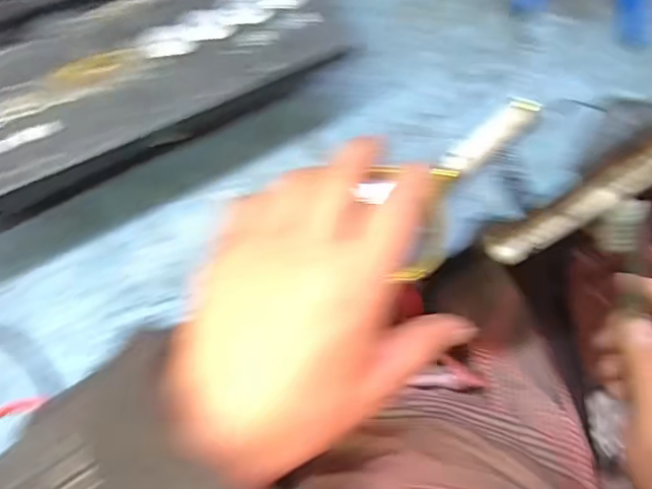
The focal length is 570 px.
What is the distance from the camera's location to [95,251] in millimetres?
349

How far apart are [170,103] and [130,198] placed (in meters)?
0.08

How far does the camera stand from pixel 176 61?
0.30 m

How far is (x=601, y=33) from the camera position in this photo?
350 millimetres

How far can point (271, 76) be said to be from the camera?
0.993 feet

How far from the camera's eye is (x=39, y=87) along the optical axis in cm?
30.0

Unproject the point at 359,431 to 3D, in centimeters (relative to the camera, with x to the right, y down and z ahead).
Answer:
(2.2, 11.9, 35.7)

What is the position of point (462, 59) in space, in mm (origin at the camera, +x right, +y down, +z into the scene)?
(88, -118, 359)

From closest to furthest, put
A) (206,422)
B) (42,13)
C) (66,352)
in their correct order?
(206,422)
(42,13)
(66,352)

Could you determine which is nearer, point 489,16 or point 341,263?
point 341,263

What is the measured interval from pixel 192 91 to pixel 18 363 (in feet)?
0.60

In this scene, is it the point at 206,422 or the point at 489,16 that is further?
the point at 489,16

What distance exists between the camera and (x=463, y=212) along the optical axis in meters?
0.33

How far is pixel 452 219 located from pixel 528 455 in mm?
179

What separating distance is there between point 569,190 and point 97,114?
27.0 centimetres

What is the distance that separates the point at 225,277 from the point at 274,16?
0.14 meters

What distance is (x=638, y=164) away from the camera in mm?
364

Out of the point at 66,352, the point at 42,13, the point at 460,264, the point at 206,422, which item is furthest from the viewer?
the point at 460,264

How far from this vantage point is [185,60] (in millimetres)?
303

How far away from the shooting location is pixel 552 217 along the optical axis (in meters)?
0.36

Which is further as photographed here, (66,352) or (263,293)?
(66,352)

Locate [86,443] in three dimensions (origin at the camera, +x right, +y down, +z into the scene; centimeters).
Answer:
(-9.2, 7.7, 22.9)

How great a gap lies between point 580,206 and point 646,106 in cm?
7.4
